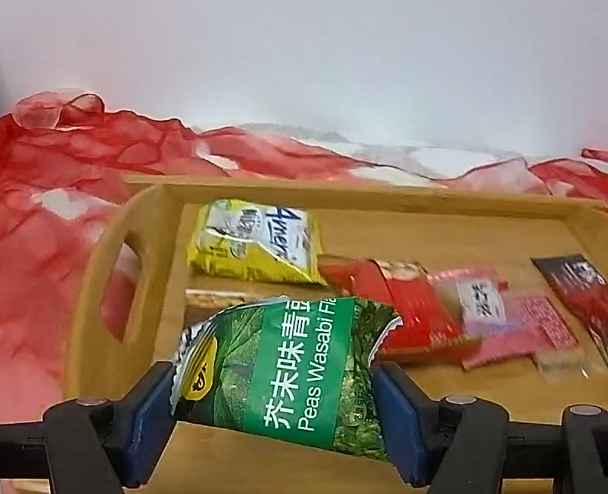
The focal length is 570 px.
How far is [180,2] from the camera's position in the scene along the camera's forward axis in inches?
21.70

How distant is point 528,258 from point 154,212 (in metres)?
0.26

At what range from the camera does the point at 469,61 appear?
0.61m

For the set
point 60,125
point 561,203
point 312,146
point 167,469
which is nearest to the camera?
point 167,469

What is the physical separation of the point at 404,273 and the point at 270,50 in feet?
1.26

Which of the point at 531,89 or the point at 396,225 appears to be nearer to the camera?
the point at 396,225

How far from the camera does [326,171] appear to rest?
0.50 m

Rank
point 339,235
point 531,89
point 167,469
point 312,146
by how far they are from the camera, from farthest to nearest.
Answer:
1. point 531,89
2. point 312,146
3. point 339,235
4. point 167,469

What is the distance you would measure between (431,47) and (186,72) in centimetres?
27.1

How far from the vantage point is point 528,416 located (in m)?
0.26

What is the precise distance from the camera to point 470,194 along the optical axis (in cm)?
42.1

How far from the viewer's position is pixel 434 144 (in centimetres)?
66.1

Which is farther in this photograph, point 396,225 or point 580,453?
point 396,225

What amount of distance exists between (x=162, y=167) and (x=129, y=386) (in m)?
0.26

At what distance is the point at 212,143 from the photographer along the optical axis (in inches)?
20.27

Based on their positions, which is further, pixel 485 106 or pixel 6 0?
pixel 485 106

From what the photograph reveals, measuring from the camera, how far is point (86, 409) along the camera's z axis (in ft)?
0.32

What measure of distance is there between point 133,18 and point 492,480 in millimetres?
593

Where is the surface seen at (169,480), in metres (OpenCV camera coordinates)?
(-0.050, 0.089, 0.200)

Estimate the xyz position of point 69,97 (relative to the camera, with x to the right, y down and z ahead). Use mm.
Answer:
(-260, -166, 583)

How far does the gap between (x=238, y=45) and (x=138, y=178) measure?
0.26m

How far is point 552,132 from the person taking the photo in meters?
0.66

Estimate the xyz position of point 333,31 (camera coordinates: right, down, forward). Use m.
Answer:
(0.033, -0.230, 0.581)
